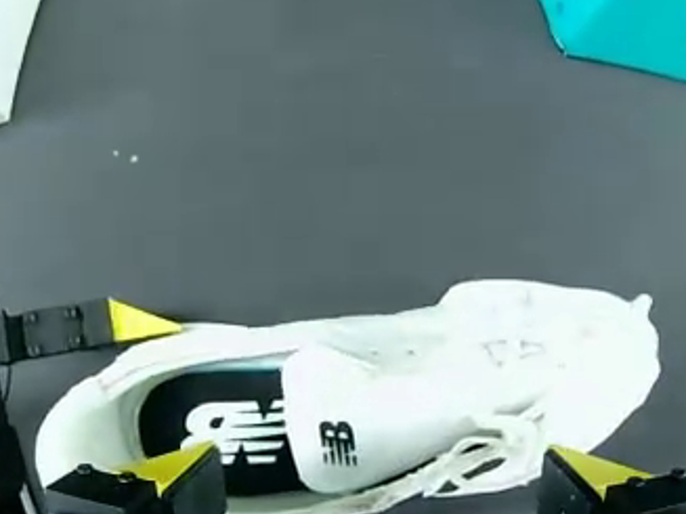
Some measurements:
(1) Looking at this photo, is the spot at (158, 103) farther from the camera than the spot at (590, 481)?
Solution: yes
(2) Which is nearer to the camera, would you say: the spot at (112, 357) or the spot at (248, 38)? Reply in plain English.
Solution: Between the spot at (112, 357) and the spot at (248, 38), the one closer to the camera is the spot at (112, 357).
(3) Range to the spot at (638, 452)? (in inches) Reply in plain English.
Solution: Along the camera's viewing axis, the spot at (638, 452) is 8.9 inches out.
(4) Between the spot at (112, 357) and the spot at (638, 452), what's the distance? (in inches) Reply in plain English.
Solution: The straight-line distance between the spot at (112, 357) and the spot at (638, 452) is 13.3 inches.
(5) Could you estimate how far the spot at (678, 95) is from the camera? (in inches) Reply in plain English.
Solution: The distance from the camera to the spot at (678, 95) comes out to 10.8 inches.
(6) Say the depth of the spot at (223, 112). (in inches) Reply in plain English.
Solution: Measured from the camera, the spot at (223, 112) is 10.0 inches away.
